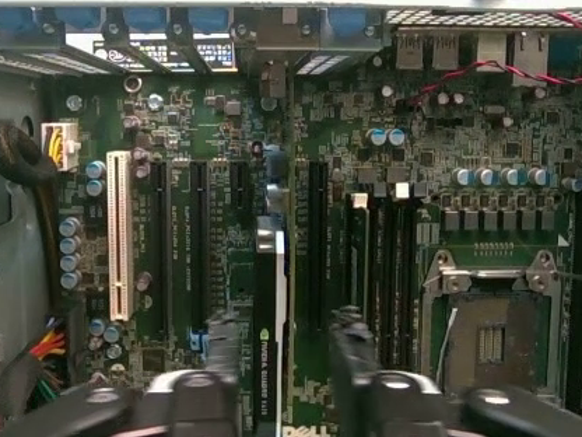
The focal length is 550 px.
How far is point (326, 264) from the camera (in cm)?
29.1
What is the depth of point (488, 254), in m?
0.295
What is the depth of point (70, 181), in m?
0.286
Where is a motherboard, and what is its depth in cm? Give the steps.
Pixel: (391, 191)
Edges: (77, 300), (575, 229)
Span in pixels = sqrt((575 - 77)^2 + (300 - 229)^2) = 503 px
Real span: about 26.9 cm
Depth = focal length * real span / span in pixels = 550 * 26.9 / 503 = 29.4 cm
